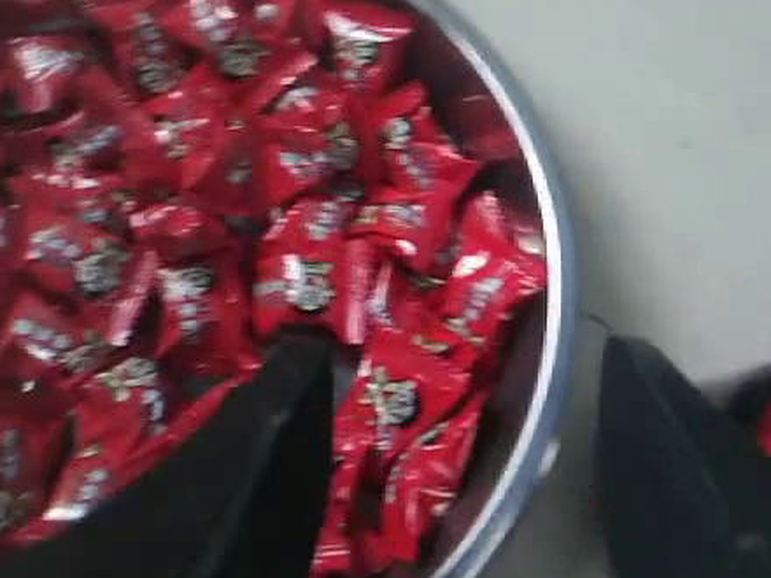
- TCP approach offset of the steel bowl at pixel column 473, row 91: 6.1 in
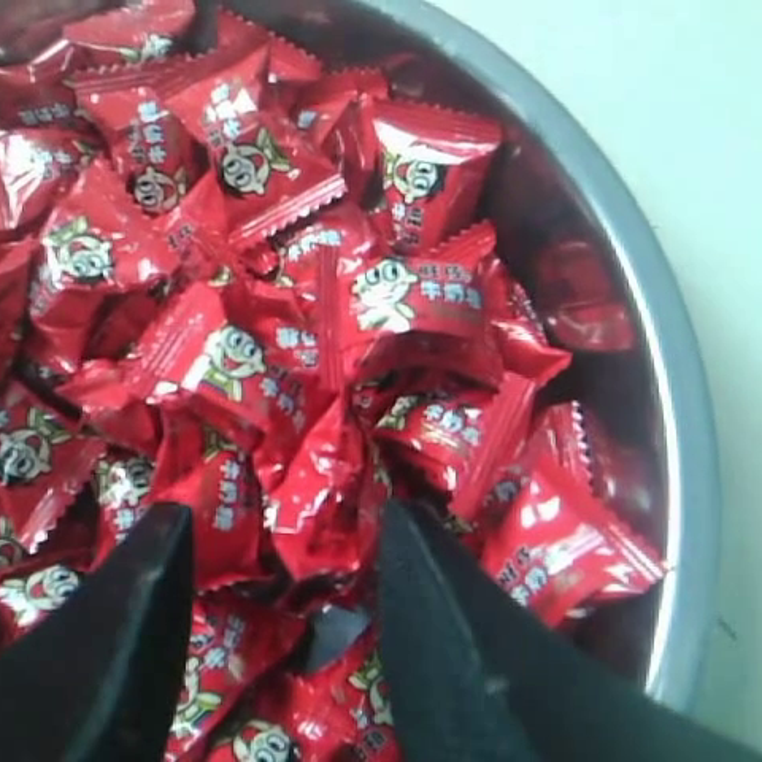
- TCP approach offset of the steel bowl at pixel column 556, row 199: 2.2 in
